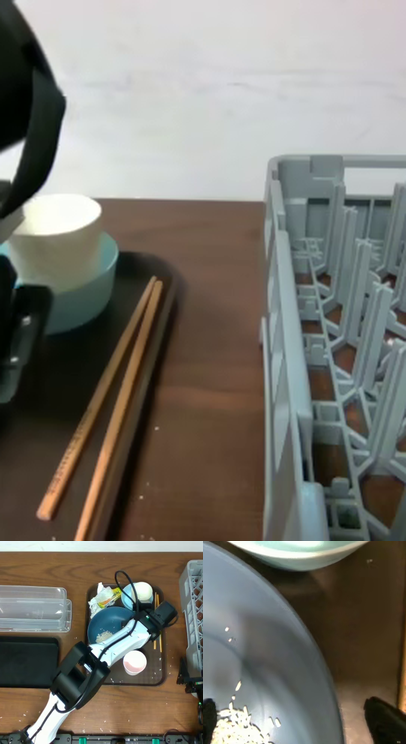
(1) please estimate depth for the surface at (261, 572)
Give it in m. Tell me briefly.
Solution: The depth is 0.120 m.
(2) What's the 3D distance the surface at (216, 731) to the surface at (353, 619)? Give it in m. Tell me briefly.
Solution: 0.117 m
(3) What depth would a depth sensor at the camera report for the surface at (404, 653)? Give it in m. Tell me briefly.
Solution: 0.121 m, roughly.
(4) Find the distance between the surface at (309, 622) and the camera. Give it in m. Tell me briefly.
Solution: I'd say 0.121 m.
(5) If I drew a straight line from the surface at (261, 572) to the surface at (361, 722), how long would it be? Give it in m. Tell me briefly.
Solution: roughly 0.119 m
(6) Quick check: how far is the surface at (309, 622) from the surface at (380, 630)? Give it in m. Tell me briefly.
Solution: Close to 0.046 m.
